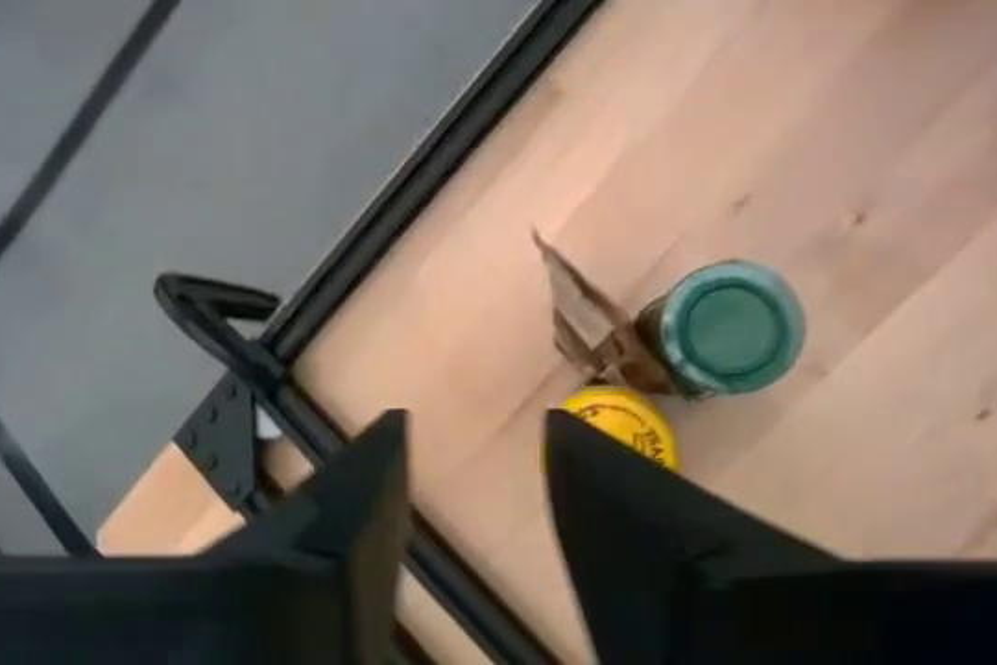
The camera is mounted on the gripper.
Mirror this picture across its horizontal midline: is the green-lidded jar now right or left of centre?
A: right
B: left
A
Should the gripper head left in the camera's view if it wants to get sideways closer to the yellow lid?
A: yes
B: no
B
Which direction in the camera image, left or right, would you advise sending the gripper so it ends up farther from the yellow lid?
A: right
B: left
B
